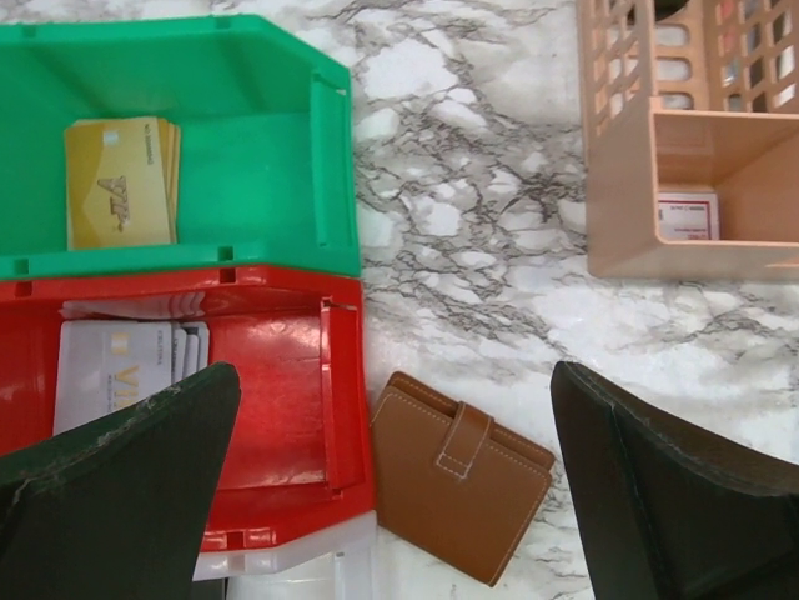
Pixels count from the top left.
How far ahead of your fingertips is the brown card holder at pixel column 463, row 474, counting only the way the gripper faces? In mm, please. 35 mm.
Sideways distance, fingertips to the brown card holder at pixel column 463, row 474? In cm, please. 2.9 cm right.
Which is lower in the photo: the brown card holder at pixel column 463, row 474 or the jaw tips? The brown card holder at pixel column 463, row 474.
